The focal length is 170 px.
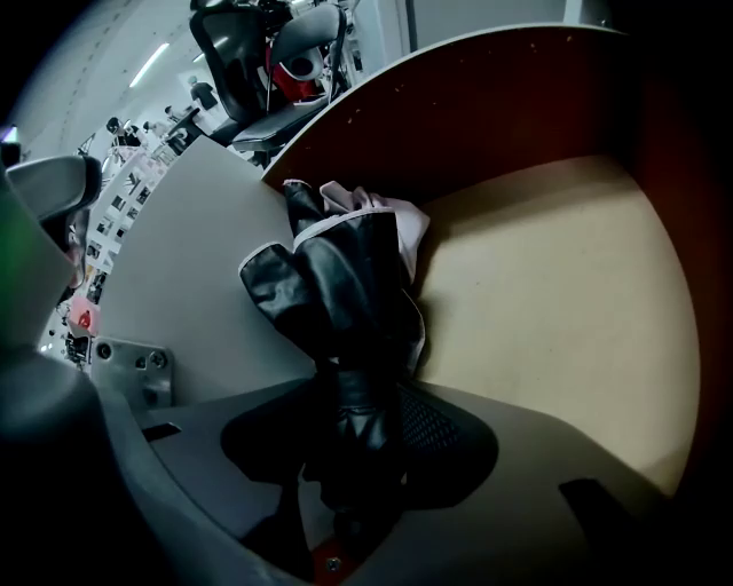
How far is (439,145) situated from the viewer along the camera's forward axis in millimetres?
80

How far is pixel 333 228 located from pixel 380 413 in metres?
0.097

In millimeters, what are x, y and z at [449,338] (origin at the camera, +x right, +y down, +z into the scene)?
(51, 25, 93)

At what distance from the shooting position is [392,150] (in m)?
0.086

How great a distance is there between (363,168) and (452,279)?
9.2cm

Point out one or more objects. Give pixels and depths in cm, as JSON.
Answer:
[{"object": "umbrella", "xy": [345, 287], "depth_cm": 8.3}]

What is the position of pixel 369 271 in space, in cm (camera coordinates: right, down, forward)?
(0.4, -1.1, 8.1)

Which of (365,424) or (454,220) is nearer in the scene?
(365,424)

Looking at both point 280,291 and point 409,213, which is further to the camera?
point 409,213

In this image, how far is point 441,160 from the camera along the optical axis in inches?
3.52

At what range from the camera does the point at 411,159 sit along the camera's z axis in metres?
0.091

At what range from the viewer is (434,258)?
0.110m

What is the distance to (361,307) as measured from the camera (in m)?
0.084

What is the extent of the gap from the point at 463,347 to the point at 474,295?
3.0 centimetres

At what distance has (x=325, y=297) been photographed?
82mm

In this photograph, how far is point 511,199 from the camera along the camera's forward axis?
0.086 m

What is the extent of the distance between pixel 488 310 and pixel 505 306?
10mm
